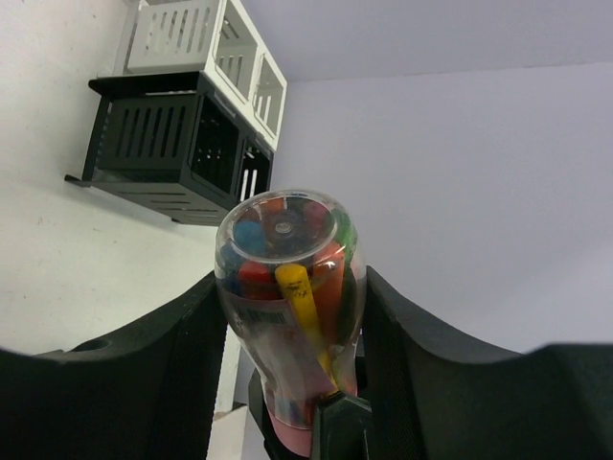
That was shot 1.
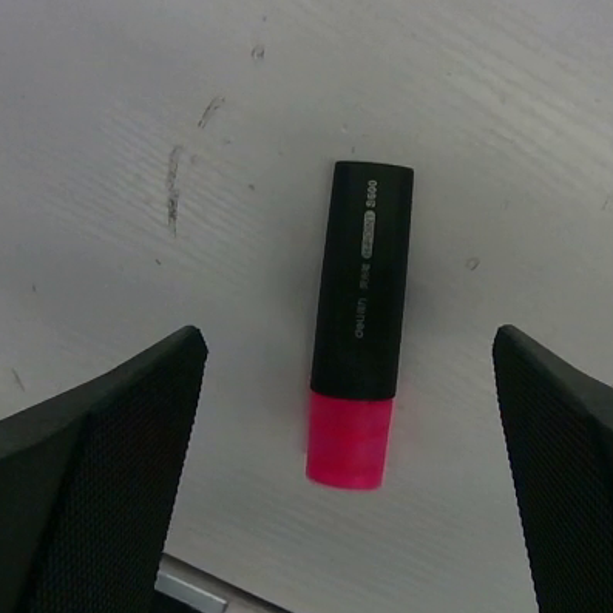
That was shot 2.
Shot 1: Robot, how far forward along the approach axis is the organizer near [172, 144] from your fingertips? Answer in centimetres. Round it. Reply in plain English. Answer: The organizer near [172, 144]: 20 centimetres.
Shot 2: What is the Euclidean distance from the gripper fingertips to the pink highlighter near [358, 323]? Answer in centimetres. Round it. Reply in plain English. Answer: The pink highlighter near [358, 323] is 4 centimetres away.
